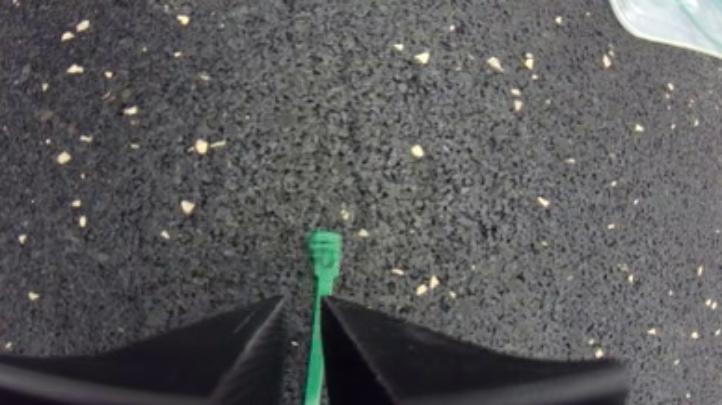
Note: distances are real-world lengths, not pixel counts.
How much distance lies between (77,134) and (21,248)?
0.050 m

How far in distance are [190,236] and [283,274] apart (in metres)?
0.034

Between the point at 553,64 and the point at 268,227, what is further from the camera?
the point at 553,64

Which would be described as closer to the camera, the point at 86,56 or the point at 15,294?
the point at 15,294

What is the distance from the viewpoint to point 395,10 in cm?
16.3

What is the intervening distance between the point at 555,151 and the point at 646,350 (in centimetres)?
10.0

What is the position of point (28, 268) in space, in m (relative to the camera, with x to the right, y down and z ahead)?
(-0.123, 0.026, 0.121)

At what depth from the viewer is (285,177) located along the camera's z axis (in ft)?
0.468

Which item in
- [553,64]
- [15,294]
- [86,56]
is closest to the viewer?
[15,294]

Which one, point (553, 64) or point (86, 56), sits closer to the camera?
point (86, 56)

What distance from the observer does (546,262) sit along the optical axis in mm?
150

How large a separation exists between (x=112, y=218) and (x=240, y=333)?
94 mm

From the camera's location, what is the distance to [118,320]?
0.408 ft

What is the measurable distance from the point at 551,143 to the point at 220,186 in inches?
5.12

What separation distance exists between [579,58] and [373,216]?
0.417ft

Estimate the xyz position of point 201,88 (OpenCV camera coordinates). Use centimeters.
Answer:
(-5.8, -4.3, 14.5)

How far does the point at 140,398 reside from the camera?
0.034m

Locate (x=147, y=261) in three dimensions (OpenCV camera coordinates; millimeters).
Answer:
(-72, 21, 130)

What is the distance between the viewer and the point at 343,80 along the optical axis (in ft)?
0.502

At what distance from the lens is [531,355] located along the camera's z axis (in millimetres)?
143

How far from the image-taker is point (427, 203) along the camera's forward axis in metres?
0.148

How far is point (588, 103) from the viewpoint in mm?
169

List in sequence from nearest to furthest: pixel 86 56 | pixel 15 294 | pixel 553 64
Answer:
1. pixel 15 294
2. pixel 86 56
3. pixel 553 64
